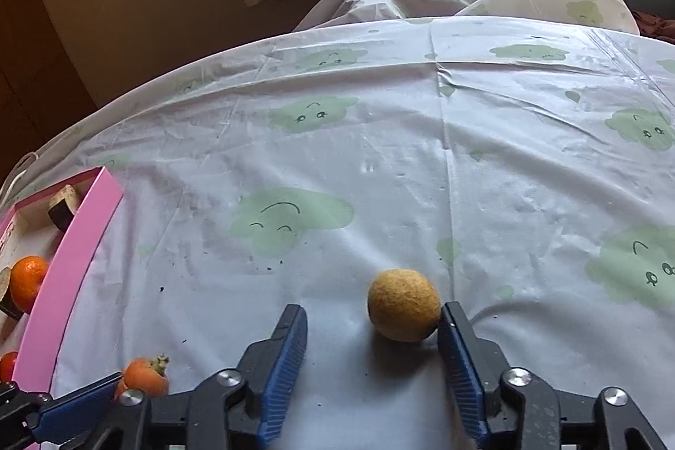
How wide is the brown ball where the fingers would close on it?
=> The brown ball is approximately 24 mm in width.
